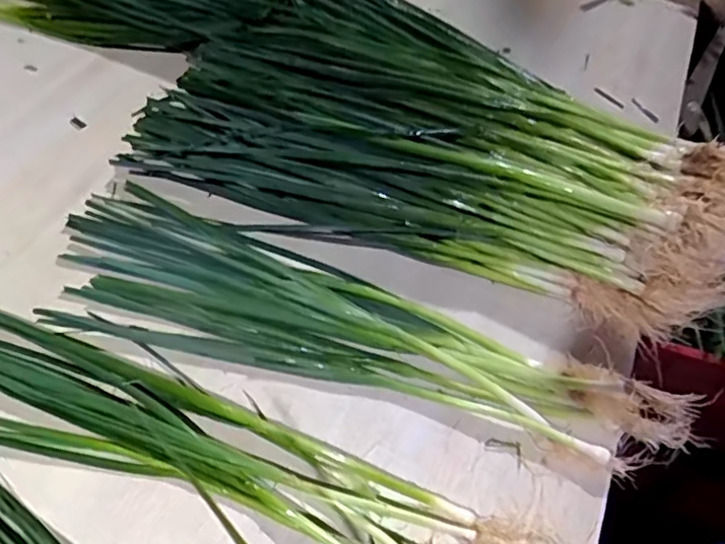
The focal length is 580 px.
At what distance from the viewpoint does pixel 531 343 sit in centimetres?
65.3

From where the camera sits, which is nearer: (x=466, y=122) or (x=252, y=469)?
(x=252, y=469)

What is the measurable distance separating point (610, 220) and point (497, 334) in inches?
6.88

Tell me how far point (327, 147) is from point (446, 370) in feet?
1.023

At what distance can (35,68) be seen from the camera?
916mm

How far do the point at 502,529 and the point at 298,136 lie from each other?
0.505 m

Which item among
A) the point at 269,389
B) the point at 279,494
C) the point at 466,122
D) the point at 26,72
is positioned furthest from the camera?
the point at 26,72

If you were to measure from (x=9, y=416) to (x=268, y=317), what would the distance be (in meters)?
0.270

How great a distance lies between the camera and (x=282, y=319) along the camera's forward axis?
62.9 centimetres

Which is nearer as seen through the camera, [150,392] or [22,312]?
[150,392]

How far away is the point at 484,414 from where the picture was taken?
589 millimetres

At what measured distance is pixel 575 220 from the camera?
64.6cm

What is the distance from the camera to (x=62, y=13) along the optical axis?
3.174ft

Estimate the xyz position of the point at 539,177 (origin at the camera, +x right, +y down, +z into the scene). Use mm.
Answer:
(198, -106, 652)

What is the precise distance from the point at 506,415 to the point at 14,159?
72.4cm

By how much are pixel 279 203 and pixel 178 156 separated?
150 mm

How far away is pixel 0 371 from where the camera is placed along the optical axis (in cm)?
61.0

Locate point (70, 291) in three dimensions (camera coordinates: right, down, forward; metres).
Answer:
(-0.328, 0.022, 0.656)

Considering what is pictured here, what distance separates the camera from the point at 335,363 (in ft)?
2.023

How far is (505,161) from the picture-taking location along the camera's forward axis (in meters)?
0.668

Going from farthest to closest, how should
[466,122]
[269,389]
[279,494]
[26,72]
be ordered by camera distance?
[26,72], [466,122], [269,389], [279,494]

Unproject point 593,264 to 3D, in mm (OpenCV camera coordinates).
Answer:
(254, -8, 642)
